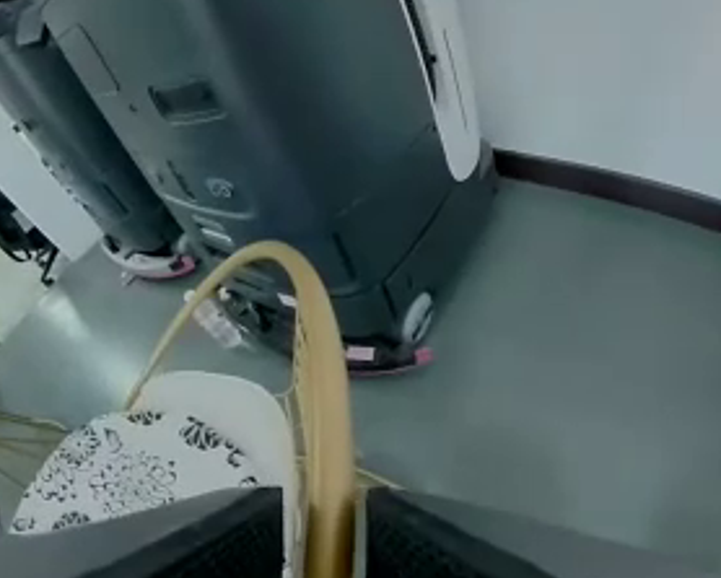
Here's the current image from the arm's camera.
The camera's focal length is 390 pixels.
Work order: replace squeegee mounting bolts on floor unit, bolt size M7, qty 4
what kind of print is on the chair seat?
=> It has a black floral print on white.
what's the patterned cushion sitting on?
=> the chair with the tan curved frame
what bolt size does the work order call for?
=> The work order calls for M7 bolts.
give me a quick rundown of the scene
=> Two big dark grey machines stand on a smooth grey-green floor, with a pale wall and dark baseboard to the right. A chair with a tan curved frame and a white seat is in front of them. Dark gripper parts show along the bottom edge.
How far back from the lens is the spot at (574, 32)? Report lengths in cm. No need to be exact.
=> 81 centimeters
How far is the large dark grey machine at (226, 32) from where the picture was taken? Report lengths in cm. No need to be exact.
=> 41 centimeters
